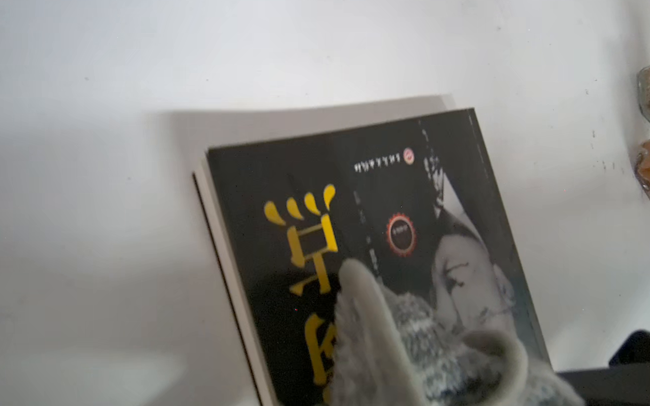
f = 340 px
Depth of the point at (55, 342) from the viewer?
A: 18.1 cm B: 8.2 cm
B
Estimate the distance that separates the point at (390, 57) and the point at (390, 264).
A: 14.5 cm B: 10.1 cm
B
Does the point at (140, 71) appear deeper in the image than the point at (267, 76)?
A: No B: Yes
A
The point at (542, 377) or the point at (390, 57), farther from camera?
A: the point at (390, 57) B: the point at (542, 377)
A
Next, the distance between the point at (55, 342) and the point at (542, 377).
A: 8.9 cm B: 19.2 cm C: 13.1 cm
C
Determine the distance from the point at (140, 71) to the point at (267, 76).
A: 2.0 cm B: 3.0 cm C: 1.3 cm D: 4.6 cm
D
